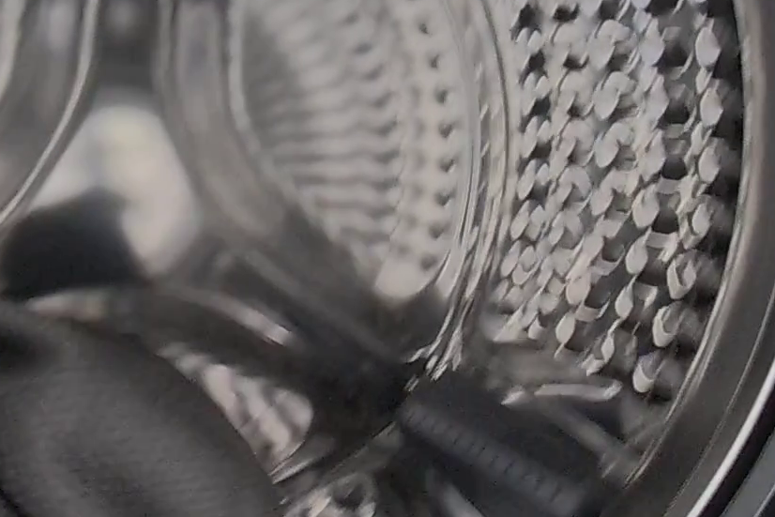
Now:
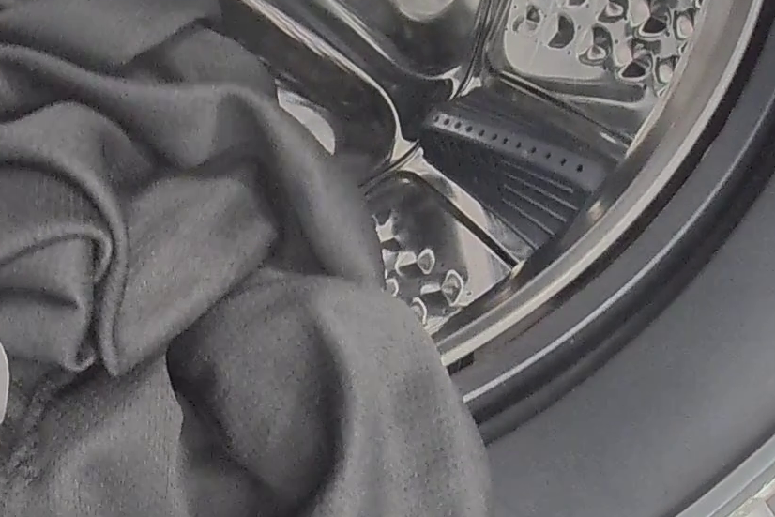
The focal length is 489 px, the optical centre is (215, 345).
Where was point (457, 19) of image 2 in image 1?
[433, 295]
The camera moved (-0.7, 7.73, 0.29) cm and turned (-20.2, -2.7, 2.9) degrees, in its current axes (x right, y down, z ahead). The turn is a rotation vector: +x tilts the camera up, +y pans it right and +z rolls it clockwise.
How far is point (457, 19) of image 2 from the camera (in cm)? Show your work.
In image 1: (433, 295)
Lens distortion: too large to triangulate
Depth ≈ 28.1 cm
